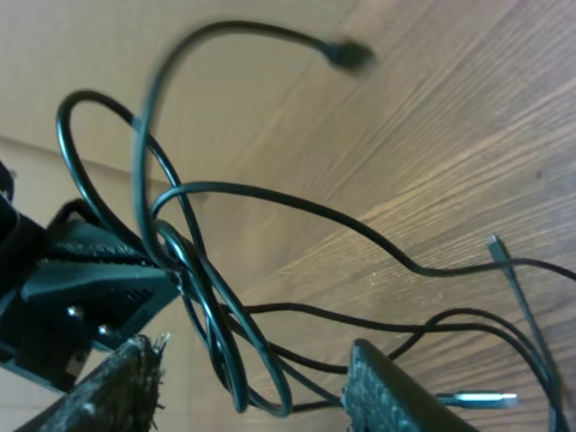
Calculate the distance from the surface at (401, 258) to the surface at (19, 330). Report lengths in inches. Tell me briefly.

14.1 inches

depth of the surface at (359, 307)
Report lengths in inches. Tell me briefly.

19.4 inches.

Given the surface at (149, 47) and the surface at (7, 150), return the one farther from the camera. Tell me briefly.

the surface at (7, 150)

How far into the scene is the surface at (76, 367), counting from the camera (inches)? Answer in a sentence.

It's about 8.4 inches away.

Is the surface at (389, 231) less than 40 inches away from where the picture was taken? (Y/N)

Y

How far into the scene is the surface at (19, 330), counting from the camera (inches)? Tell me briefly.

About 7.2 inches from the camera.

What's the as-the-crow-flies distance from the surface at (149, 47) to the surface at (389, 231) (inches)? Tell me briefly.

Roughly 22.2 inches in a straight line.

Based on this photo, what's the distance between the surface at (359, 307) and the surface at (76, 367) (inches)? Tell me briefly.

Around 13.8 inches.

